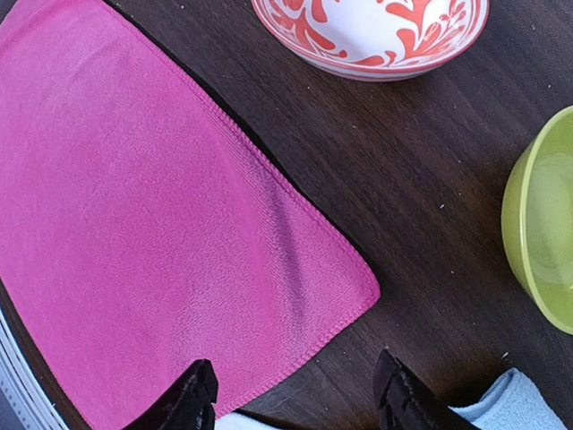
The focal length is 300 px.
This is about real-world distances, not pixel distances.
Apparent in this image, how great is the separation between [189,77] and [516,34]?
0.756ft

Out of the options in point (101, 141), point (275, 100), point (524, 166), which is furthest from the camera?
point (101, 141)

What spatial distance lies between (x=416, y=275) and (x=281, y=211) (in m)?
0.084

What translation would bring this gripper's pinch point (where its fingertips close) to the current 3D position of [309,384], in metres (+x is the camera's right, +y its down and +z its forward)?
(0.010, 0.051, 0.074)

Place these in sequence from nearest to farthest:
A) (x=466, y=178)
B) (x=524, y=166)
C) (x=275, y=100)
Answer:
(x=524, y=166)
(x=466, y=178)
(x=275, y=100)

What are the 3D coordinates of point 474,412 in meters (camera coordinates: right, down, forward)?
(0.101, 0.109, 0.120)

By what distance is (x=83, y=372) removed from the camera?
0.656 ft

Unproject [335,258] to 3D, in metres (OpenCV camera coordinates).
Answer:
(0.024, 0.025, 0.164)

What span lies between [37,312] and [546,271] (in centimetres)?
41.0

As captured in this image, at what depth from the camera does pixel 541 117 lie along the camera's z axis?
14.2cm

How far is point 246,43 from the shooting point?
17.7 cm

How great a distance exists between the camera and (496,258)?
5.81 inches

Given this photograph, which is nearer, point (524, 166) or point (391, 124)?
point (524, 166)

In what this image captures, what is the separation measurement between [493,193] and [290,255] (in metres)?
0.124

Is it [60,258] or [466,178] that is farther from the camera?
[60,258]

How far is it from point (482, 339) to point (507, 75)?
0.166 metres

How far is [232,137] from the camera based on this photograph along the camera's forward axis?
0.176 m

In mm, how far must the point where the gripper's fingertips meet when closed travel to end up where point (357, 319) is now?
79

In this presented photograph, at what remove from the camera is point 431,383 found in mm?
152

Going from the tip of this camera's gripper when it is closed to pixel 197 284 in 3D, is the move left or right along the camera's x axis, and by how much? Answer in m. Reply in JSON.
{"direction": "left", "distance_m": 0.060}

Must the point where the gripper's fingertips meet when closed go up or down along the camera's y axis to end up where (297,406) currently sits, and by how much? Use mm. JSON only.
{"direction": "down", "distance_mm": 68}

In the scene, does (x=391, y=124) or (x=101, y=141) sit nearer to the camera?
(x=391, y=124)

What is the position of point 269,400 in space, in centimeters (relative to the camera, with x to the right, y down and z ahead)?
(-1.3, 12.1, 17.0)

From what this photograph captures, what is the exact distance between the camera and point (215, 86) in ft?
0.592

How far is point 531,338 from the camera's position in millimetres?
140

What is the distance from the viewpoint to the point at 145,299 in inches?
7.34

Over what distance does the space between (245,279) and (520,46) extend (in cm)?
24.0
